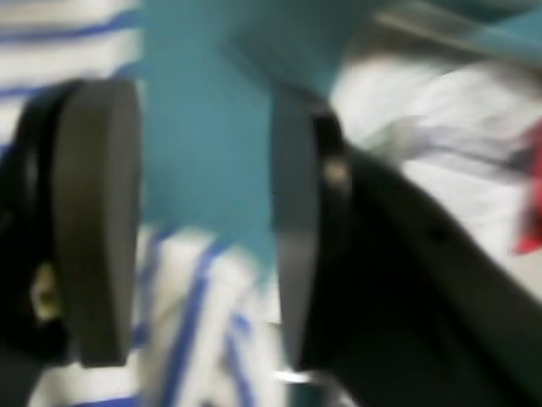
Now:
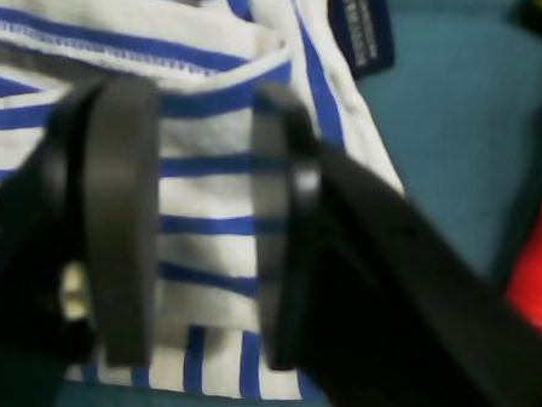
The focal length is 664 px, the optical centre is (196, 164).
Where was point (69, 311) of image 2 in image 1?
on the gripper
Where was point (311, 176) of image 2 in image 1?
on the gripper
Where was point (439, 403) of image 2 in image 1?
on the gripper
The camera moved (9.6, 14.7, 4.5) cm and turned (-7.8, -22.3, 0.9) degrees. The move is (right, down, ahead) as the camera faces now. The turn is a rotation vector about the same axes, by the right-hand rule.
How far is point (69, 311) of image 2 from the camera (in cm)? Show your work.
Same point in image 1: it moves with the camera, so can't triangulate
Depth ≈ 9.3 cm
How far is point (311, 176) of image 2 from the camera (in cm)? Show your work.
Same point in image 1: it moves with the camera, so can't triangulate
Depth ≈ 8.7 cm
